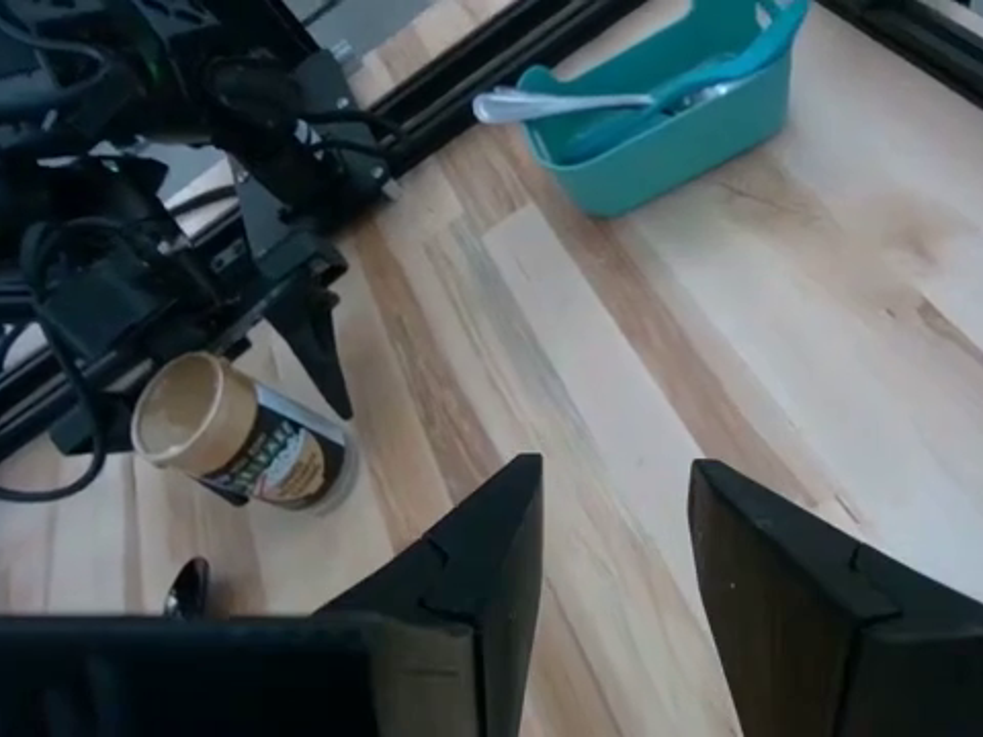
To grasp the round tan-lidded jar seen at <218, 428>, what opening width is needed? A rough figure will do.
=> 6 centimetres.
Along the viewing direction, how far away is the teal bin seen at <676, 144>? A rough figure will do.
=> 37 centimetres.
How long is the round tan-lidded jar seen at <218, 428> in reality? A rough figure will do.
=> 12 centimetres.
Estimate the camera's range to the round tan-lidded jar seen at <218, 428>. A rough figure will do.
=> 34 centimetres.
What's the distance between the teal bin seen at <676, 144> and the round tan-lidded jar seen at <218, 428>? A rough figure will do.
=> 29 centimetres.
